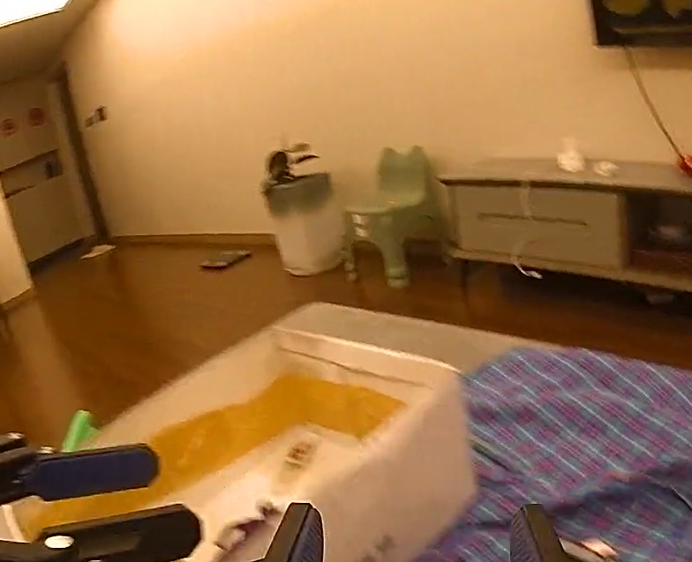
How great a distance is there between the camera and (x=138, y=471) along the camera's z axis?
204 millimetres

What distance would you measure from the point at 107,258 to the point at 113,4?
2.17 metres

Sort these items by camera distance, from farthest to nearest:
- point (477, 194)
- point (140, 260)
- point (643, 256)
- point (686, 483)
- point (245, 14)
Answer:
point (140, 260)
point (245, 14)
point (477, 194)
point (643, 256)
point (686, 483)

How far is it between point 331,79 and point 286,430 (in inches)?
87.79

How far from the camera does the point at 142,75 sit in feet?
12.19

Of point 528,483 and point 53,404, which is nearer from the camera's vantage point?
point 528,483

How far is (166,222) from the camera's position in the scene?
4222 millimetres

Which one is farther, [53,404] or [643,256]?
[53,404]

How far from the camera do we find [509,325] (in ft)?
5.54

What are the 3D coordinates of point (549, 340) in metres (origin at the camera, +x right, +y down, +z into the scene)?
(0.610, 0.168, 1.550)

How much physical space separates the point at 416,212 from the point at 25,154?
4.71 m

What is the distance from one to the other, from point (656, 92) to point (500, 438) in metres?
1.53

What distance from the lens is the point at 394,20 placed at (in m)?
2.11

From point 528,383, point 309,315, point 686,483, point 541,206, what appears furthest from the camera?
point 541,206

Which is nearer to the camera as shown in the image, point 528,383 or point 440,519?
point 440,519

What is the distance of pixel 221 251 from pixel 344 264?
1194 mm

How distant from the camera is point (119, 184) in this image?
4.67 m

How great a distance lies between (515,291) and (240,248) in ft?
6.66

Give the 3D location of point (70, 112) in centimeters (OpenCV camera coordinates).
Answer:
(-288.4, -185.0, 498.5)

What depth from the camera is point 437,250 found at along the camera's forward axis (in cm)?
237.4

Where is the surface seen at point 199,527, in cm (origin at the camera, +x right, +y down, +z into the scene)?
(-5.1, 7.9, 16.2)

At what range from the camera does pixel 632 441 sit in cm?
39.6

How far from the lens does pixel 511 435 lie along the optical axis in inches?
18.36
